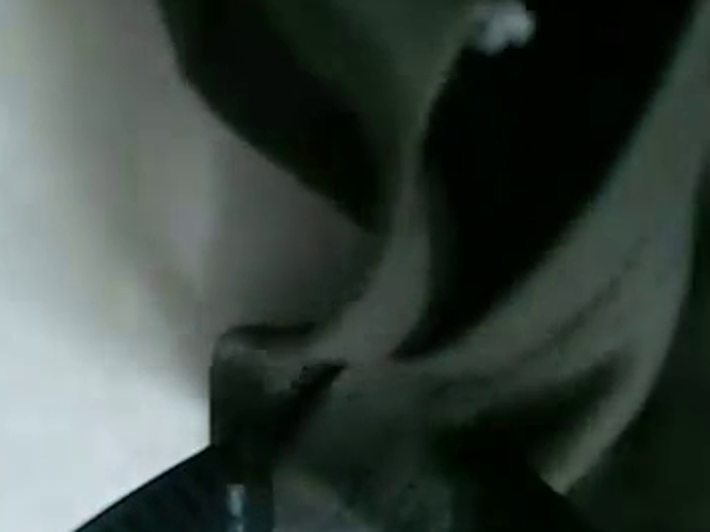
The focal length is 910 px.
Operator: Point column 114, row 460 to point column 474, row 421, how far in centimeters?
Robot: Around 5.2 cm
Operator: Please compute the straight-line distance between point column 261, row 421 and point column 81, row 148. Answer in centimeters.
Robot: Around 4.3 cm
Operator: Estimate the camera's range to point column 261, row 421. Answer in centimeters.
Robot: Around 12.3 cm
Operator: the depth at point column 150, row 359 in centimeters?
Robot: Around 12.4 cm
